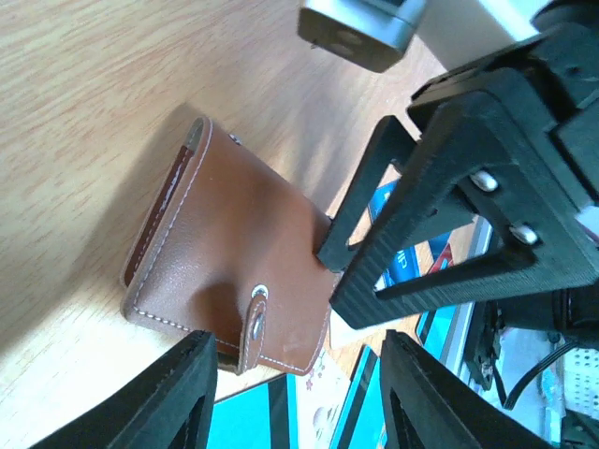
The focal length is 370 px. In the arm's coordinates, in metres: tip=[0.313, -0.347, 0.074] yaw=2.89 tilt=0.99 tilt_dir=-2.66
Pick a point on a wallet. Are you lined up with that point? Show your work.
Wallet: pixel (223, 264)
Spot straight below the gripper: (299, 351)
Error right in the image ≈ 0.010 m (as if seen from straight overhead; perspective puts the point's pixel left of the landing spot)
Error up in the image ≈ 0.023 m
Image right, in the arm's axes = (cos(yaw), sin(yaw)) = (cos(2.89), sin(2.89)) = (-0.969, 0.249)
Image up, in the arm's axes = (-sin(yaw), cos(yaw)) = (-0.249, -0.969)
Move = error right × image right + error up × image up = 0.010 × (-0.969, 0.249) + 0.023 × (-0.249, -0.969) = (-0.015, -0.020) m
Target = tip + move = (0.313, -0.347) + (-0.015, -0.020) = (0.298, -0.367) m
Distance to move = √((-0.015)² + (-0.020)²) = 0.025 m
Lined up (within 0.02 m)? 0.025 ≥ 0.02, so no
